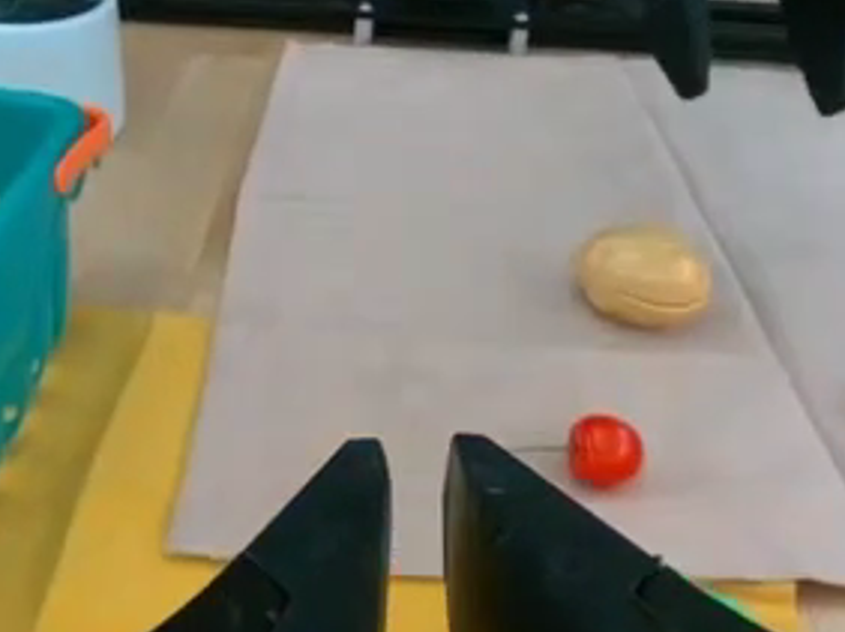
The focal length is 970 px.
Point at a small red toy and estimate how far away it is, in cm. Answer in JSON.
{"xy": [600, 444], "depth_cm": 32.0}
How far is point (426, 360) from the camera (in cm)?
38.0
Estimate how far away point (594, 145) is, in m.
0.549
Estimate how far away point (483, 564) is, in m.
0.078
